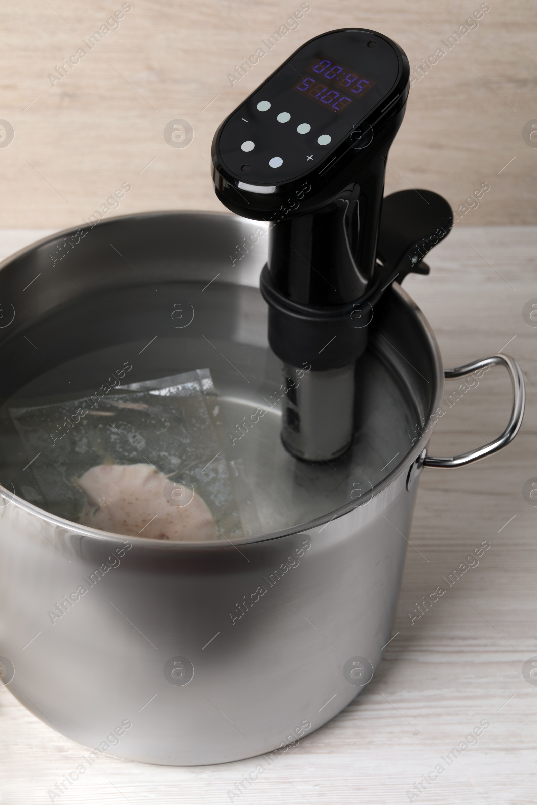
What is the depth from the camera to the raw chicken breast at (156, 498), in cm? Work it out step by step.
Edge pixels: (79, 518), (217, 531)
True span across the view ~ 8.3 cm
Apparent span = sqrt((217 - 79)**2 + (531 - 518)**2) = 139 px
Focal length ~ 2180 px
Depth = focal length * true span / apparent span = 2180 * 8.3 / 139 = 130.2 cm
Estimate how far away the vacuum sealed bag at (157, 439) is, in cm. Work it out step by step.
Edge pixels: (28, 500), (251, 500)
True span across the view ~ 13.6 cm
Apparent span = 251 - 28 = 223 px
Depth = focal length * true span / apparent span = 2180 * 13.6 / 223 = 133.0 cm
